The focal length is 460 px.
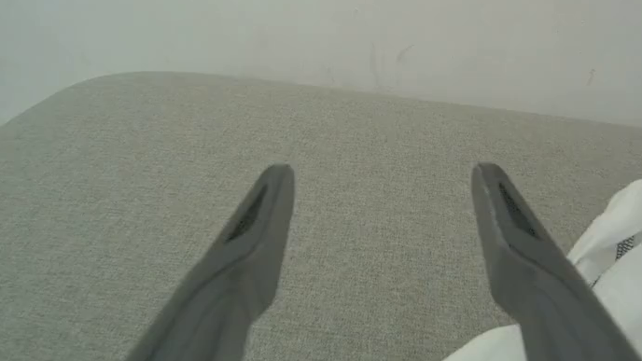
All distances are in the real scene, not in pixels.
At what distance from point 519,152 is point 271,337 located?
0.22 metres

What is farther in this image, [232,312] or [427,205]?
[427,205]

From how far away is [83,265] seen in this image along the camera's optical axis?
0.27 m

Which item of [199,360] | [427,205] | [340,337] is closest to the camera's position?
[199,360]

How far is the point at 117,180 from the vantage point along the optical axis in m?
0.32

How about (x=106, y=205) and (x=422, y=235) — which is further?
(x=106, y=205)

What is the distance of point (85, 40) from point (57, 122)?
303 mm

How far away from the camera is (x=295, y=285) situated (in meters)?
0.24

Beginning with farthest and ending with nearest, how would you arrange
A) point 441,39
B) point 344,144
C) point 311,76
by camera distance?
1. point 311,76
2. point 441,39
3. point 344,144

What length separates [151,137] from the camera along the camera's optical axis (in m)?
0.37

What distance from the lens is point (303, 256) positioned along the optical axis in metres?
0.26

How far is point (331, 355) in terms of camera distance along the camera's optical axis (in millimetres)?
214

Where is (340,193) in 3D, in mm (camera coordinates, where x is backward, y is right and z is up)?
(-298, 12, -8)

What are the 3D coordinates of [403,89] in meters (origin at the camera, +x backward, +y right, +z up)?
(-0.573, 0.103, 0.115)

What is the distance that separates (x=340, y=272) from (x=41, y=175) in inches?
8.59

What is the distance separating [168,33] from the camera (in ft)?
2.00

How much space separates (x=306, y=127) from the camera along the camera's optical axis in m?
0.37

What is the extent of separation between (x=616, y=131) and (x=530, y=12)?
7.02 inches

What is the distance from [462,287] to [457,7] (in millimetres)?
367

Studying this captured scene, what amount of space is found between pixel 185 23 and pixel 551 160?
0.47 metres

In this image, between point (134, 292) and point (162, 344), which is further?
point (134, 292)

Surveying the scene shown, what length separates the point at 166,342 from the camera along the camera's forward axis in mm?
70

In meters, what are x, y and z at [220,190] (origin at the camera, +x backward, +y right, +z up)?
(-0.308, -0.062, -0.006)
